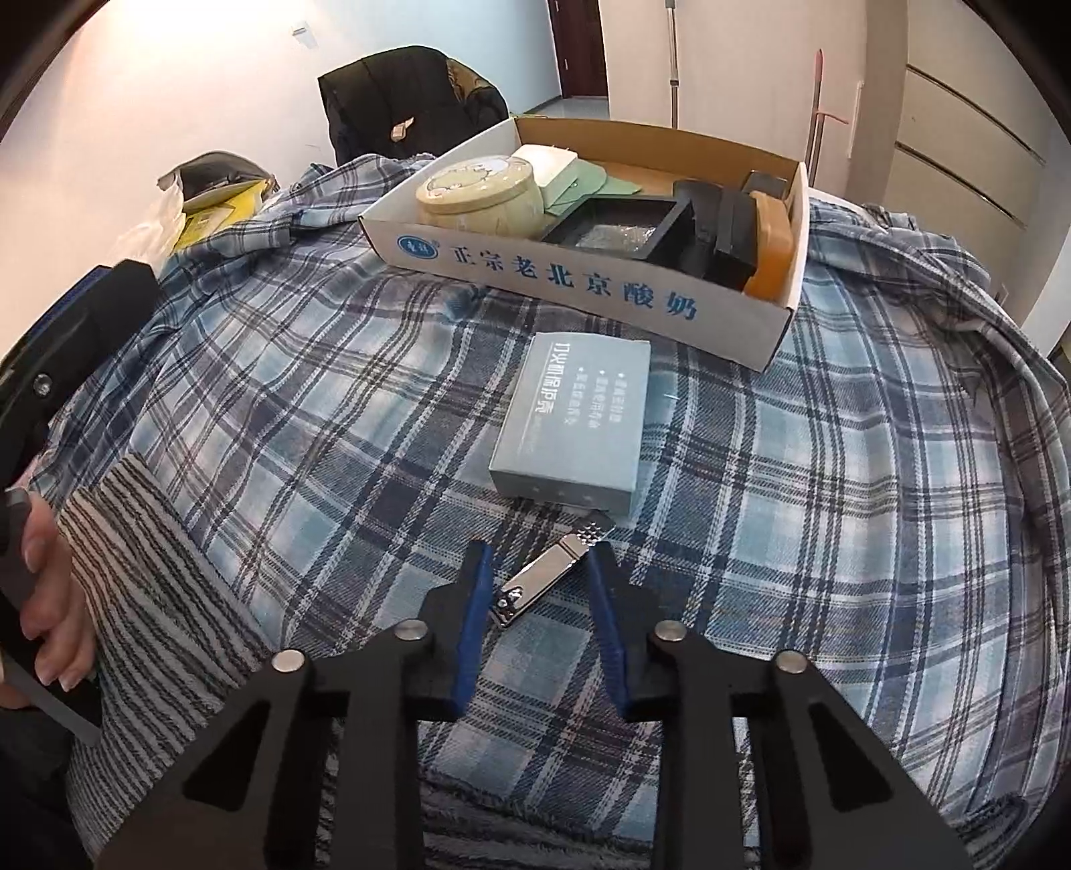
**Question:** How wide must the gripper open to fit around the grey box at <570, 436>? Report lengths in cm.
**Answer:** 4.5 centimeters

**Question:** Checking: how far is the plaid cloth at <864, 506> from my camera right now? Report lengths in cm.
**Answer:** 12.2 centimeters

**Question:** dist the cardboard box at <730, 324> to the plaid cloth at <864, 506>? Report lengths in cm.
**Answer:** 9.2 centimeters

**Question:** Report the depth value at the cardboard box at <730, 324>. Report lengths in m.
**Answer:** 0.147 meters

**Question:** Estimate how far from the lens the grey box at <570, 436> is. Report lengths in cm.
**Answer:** 13.3 centimeters

